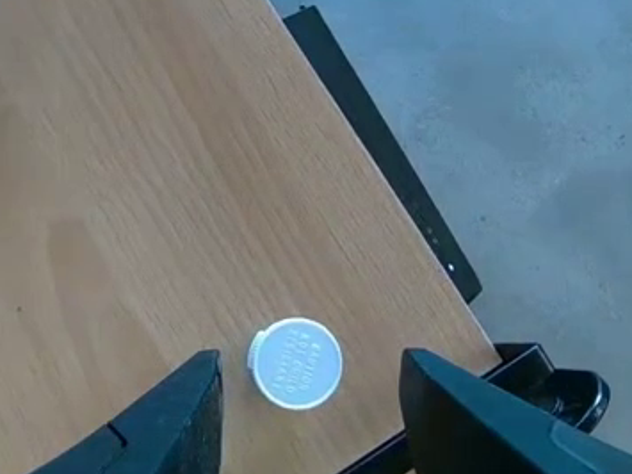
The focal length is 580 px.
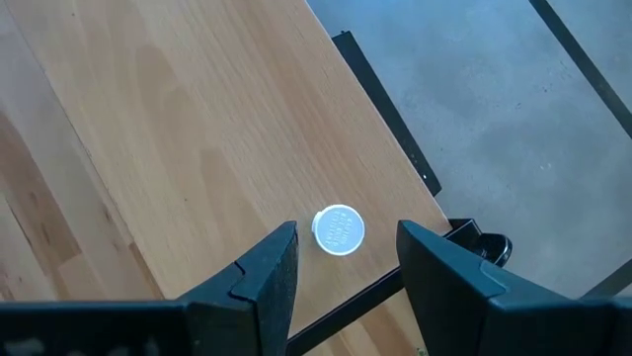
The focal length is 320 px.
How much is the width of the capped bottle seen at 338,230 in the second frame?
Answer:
2.6 cm
